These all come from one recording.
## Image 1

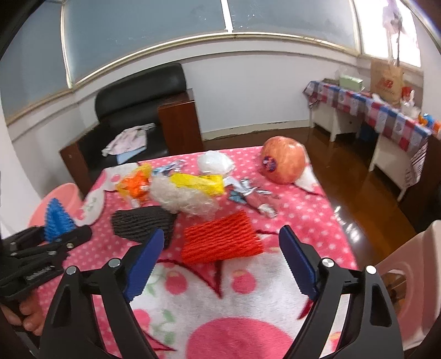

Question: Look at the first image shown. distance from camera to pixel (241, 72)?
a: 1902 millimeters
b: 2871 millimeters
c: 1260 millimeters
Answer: c

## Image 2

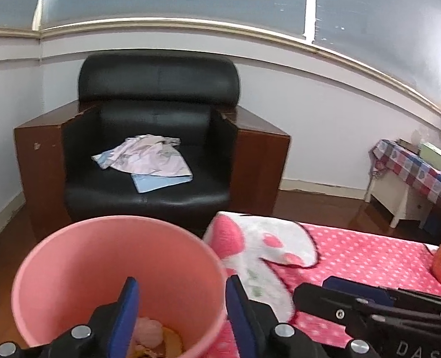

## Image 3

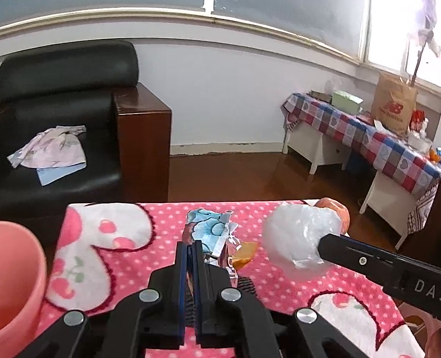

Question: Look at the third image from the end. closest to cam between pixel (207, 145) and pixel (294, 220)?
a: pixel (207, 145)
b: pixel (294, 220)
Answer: b

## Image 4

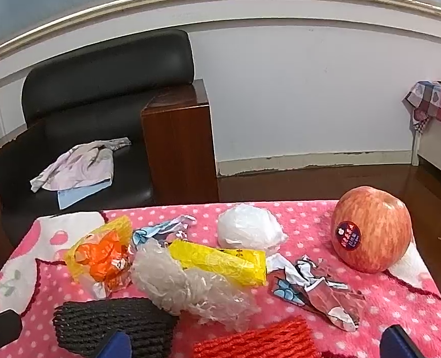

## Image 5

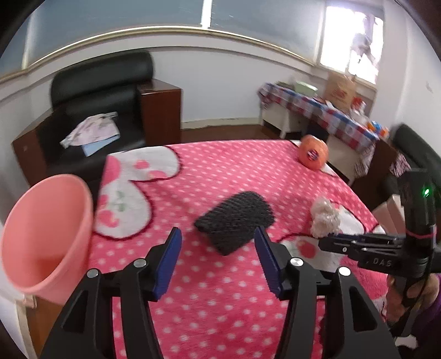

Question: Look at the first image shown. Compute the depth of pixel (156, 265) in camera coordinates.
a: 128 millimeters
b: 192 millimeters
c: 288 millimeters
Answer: b

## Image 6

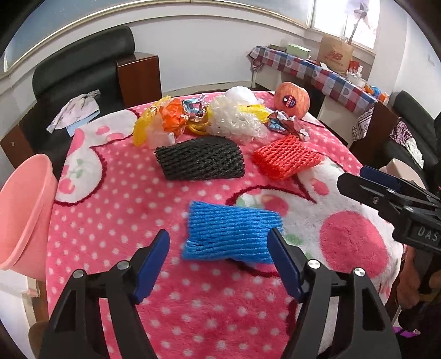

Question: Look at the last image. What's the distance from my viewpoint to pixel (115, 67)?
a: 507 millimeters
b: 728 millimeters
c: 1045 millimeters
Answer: b

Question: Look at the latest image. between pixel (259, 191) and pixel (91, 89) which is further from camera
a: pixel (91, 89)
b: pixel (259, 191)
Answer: a

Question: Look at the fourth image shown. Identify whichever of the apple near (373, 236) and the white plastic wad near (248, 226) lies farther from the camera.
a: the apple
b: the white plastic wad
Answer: b

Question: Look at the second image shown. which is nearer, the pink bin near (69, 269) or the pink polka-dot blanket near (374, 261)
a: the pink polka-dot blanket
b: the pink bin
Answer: b

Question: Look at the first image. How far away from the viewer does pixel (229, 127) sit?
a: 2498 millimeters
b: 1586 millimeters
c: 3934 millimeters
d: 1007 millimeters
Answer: b

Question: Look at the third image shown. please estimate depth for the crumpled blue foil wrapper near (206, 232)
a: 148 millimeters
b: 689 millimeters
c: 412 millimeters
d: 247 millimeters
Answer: a

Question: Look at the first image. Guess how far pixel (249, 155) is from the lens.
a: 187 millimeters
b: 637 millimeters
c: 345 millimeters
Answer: c

